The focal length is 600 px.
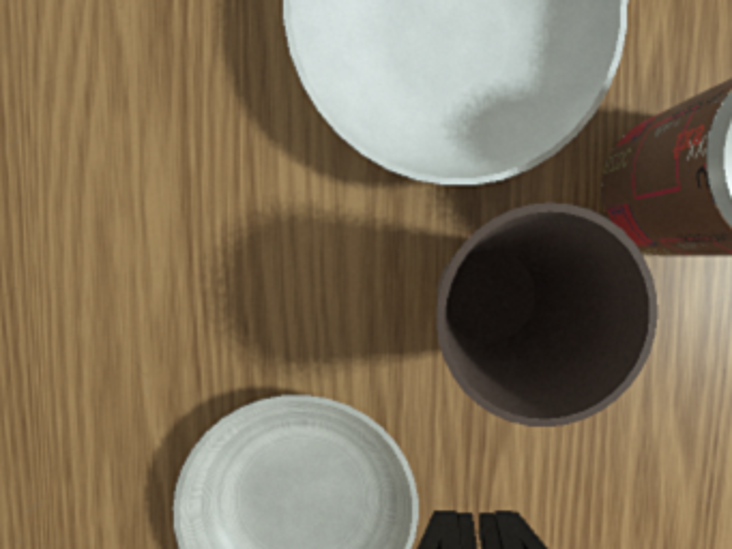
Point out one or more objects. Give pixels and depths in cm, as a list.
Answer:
- cup (546, 314): 29.6 cm
- bowl (295, 511): 32.0 cm

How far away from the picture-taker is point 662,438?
32.0cm

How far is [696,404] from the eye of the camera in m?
0.319

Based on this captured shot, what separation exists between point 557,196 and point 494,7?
10.0cm

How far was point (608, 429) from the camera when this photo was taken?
32.0 cm

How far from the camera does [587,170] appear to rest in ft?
1.037

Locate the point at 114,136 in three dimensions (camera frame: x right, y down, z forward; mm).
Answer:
(-124, -68, 319)

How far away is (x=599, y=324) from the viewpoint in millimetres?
240

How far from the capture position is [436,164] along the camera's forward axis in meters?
0.293

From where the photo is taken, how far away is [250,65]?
12.49 inches

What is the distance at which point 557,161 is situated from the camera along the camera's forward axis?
0.316 meters

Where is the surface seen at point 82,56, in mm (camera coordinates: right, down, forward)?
(-138, -106, 318)

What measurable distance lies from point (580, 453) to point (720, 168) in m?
0.180
